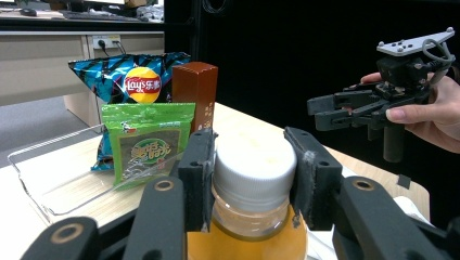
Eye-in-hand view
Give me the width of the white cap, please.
~2.7 centimeters
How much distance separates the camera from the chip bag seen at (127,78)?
~34.0 centimeters
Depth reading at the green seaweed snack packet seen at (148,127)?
~30.7 centimeters
